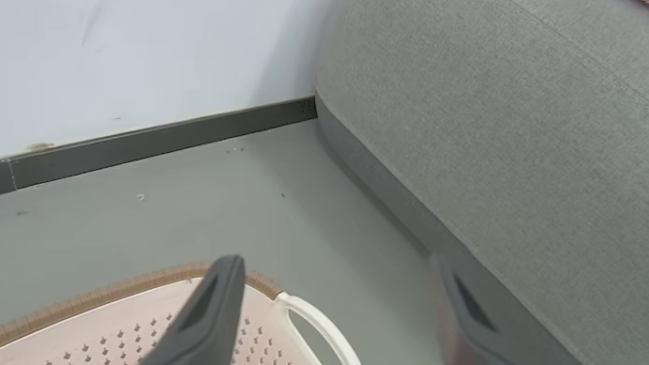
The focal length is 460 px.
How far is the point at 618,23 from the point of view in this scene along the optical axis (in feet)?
1.278

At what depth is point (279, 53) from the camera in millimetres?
632

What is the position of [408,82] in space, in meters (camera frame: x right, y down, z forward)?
(0.089, -0.106, 0.494)

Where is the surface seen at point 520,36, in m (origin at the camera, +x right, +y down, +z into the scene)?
(0.175, -0.130, 0.409)

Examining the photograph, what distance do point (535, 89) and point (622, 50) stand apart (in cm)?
7.3

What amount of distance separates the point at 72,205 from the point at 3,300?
130mm

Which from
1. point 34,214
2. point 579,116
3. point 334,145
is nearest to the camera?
point 579,116

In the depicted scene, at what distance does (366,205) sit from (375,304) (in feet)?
0.534

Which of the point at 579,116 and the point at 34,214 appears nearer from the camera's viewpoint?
the point at 579,116

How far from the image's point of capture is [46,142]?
0.519 meters

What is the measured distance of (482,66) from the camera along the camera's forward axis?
431 mm

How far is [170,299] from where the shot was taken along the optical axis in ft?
1.131

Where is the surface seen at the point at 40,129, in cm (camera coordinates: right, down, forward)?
(-30.2, -5.6, 50.3)

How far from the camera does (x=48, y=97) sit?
48.1cm

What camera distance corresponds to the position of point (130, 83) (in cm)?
53.0

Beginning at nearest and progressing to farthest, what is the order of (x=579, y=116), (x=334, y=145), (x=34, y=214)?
1. (x=579, y=116)
2. (x=34, y=214)
3. (x=334, y=145)

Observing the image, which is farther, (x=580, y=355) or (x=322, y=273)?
(x=322, y=273)

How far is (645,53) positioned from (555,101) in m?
0.079

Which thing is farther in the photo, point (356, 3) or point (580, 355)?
point (356, 3)

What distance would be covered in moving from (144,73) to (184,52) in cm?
5.0

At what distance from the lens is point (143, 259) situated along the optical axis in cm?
51.3

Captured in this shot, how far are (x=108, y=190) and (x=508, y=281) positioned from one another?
472 mm

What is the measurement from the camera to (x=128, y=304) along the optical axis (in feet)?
1.057
